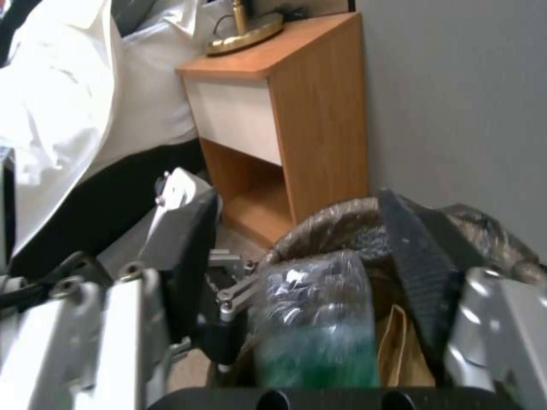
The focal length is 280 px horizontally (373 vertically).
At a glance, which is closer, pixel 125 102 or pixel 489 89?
pixel 489 89

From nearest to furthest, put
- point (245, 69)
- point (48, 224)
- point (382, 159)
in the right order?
point (245, 69) → point (48, 224) → point (382, 159)

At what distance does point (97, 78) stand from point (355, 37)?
0.582m

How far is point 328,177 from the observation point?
690 millimetres

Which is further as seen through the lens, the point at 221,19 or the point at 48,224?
the point at 221,19

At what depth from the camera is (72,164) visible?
0.592 m

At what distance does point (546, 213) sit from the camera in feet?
1.781

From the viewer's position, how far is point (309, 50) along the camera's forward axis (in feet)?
1.829

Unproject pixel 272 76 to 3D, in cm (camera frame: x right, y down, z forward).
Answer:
(-0.3, -17.7, 51.0)

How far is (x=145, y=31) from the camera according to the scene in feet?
2.368

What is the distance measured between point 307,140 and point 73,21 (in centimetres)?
50.8

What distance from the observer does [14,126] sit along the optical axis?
54.8cm

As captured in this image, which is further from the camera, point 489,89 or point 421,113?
point 421,113

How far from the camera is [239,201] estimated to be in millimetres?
1014

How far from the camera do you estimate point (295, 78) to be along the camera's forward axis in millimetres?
548

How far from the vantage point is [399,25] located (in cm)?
60.1

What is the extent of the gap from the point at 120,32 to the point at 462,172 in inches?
34.99

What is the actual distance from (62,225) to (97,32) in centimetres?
34.8

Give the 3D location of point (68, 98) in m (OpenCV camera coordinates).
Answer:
(-0.434, -0.167, 0.578)

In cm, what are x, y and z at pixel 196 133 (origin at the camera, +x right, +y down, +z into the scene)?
(-23.8, -16.3, 85.3)

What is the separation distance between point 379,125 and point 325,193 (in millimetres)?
219

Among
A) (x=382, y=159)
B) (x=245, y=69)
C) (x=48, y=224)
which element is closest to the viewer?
(x=245, y=69)

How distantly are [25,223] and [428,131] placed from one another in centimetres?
91.1
